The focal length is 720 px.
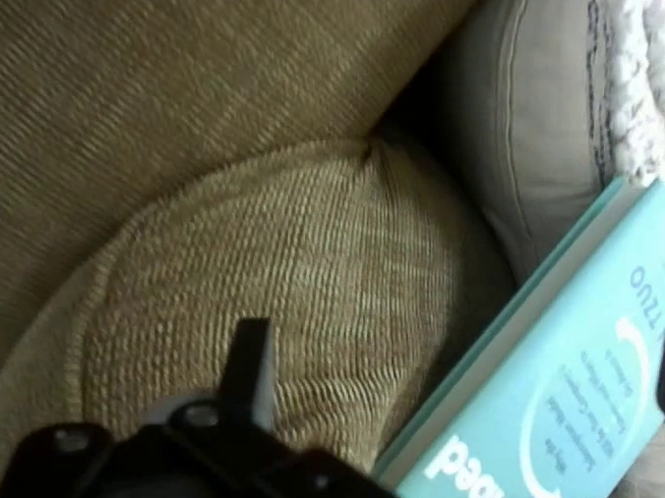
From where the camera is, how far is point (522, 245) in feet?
1.620

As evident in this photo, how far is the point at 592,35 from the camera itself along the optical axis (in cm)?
38.4

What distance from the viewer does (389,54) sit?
0.398 m

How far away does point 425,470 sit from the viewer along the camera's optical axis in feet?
1.117

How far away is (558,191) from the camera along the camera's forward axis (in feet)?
1.463

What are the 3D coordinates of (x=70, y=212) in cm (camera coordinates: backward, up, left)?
(-34.2, 1.7, 12.4)

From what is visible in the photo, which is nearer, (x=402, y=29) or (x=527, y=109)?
(x=402, y=29)

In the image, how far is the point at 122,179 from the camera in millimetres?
343

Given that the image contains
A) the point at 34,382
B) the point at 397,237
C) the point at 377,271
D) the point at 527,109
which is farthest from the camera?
the point at 527,109

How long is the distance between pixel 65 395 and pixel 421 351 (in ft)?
0.575

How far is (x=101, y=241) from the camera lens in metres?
0.348

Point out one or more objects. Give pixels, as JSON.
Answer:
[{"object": "book", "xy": [567, 379]}]

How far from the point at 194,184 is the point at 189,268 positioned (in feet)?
0.172

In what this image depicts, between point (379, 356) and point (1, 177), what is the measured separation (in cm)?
19.6

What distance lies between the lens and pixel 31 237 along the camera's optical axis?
342mm

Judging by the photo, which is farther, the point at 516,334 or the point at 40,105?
the point at 516,334

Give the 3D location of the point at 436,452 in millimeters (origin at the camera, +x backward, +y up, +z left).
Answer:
(-346, -98, -50)

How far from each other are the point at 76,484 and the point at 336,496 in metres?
0.036
